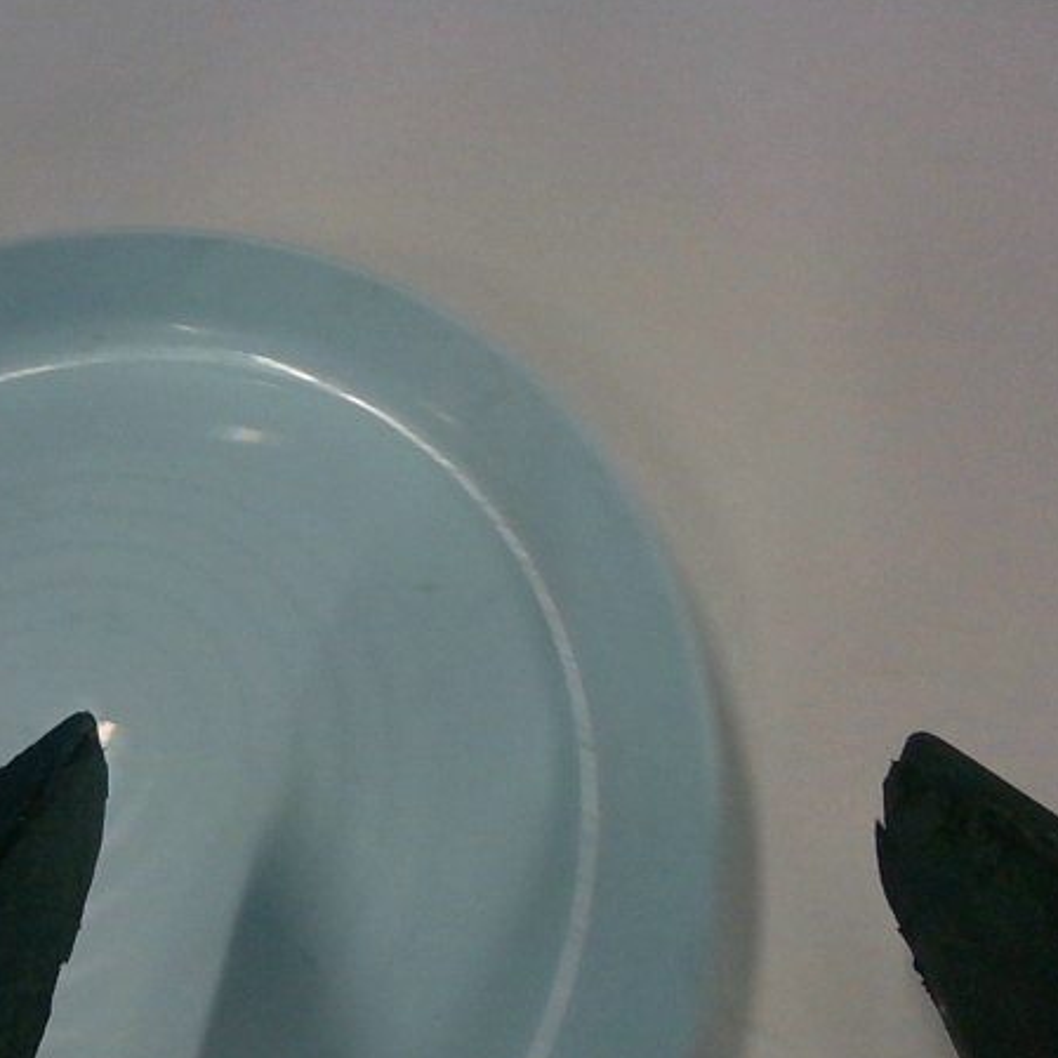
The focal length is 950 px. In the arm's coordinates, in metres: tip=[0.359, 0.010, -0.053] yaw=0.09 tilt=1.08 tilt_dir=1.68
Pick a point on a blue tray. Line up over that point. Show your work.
Blue tray: pixel (232, 658)
Spot straight below the gripper: (482, 837)
Error right in the picture ~ -0.038 m
Error up in the picture ~ 0.027 m
Picture right, in the arm's axes = (cos(yaw), sin(yaw)) = (cos(0.09), sin(0.09)) = (0.996, 0.090)
Picture up, in the arm's axes = (-sin(yaw), cos(yaw)) = (-0.090, 0.996)
Move = error right * picture right + error up * picture up = -0.038 * (0.996, 0.090) + 0.027 * (-0.090, 0.996) = (-0.040, 0.023) m
New position = tip + move = (0.359, 0.010) + (-0.040, 0.023) = (0.319, 0.033) m
Length of the move = sqrt((-0.040)**2 + 0.023**2) = 0.046 m
Lined up already (within 0.02 m)? 0.046 >= 0.02, so no
